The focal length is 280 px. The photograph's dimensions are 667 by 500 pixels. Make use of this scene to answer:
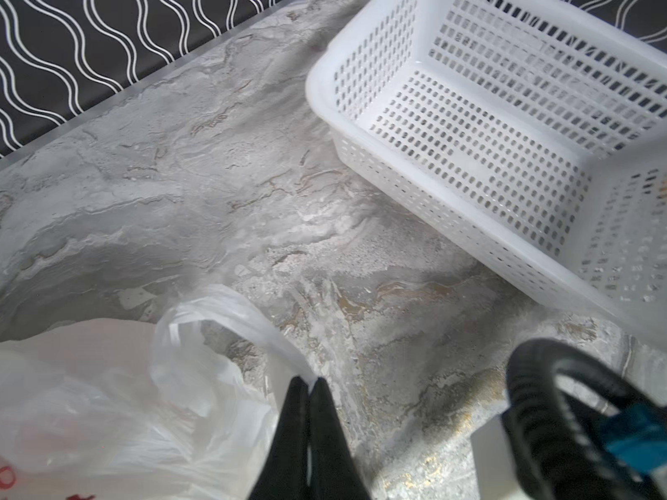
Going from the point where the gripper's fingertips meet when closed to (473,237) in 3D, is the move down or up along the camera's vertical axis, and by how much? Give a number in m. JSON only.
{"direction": "up", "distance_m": 0.058}

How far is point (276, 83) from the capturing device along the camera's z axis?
36.1cm

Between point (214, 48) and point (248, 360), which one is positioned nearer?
point (248, 360)

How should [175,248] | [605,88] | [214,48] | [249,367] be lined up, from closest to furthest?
[249,367], [175,248], [605,88], [214,48]

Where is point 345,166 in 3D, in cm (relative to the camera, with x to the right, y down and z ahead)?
(1.3, -9.5, 33.6)

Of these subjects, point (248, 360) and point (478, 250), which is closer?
point (248, 360)

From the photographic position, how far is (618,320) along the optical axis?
0.213 metres

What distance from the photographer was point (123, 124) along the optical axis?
0.318 meters

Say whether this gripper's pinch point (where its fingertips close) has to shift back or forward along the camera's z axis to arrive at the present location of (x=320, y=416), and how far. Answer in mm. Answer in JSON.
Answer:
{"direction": "back", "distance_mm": 21}

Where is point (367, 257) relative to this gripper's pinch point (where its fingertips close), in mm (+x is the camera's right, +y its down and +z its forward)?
(43, -40, 211)

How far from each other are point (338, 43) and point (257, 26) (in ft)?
0.707

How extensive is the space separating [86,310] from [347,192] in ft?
0.963

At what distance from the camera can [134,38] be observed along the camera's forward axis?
12.32 inches

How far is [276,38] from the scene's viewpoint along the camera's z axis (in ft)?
1.258

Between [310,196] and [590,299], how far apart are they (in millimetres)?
250

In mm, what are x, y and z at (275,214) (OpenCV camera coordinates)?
(-67, -38, 309)

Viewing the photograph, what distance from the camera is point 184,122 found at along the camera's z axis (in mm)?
329

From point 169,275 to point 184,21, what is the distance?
1.033ft

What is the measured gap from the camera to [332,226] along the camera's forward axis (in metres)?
0.313

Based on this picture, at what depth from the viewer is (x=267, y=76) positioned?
36.2cm

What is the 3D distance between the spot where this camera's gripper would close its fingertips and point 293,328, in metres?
0.187

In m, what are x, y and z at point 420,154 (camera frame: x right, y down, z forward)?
(0.105, -0.111, 0.348)

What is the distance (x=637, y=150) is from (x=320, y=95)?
369 millimetres

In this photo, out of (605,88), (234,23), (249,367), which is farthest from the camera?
(234,23)

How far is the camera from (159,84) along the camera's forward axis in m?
0.341

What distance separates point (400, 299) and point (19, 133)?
1.578 feet

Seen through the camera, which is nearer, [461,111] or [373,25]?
[373,25]
